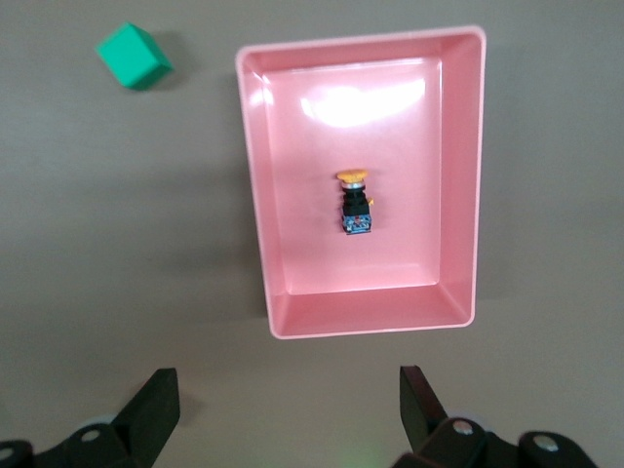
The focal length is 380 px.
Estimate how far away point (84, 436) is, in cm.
10.2
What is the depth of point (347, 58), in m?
0.43
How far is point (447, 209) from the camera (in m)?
0.48
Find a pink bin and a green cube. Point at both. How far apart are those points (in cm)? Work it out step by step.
Pink bin: pixel (388, 104), depth ≈ 46.5 cm
Green cube: pixel (131, 53), depth ≈ 41.1 cm
Difference in the image plane ≈ 29.6 cm
Depth difference = 46.5 - 41.1 = 5.4 cm
Distance = √(difference in the image plane² + depth difference²) = √(29.6² + 5.4²) = 30.1 cm
